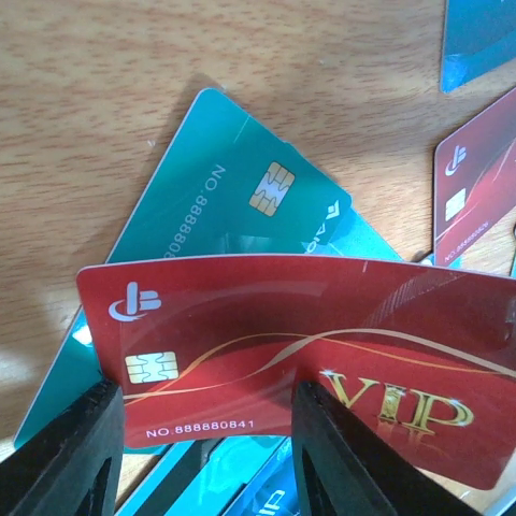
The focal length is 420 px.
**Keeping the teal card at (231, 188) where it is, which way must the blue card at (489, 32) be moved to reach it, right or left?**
left

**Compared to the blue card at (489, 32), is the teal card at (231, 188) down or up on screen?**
down

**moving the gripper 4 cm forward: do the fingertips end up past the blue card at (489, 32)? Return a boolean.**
false

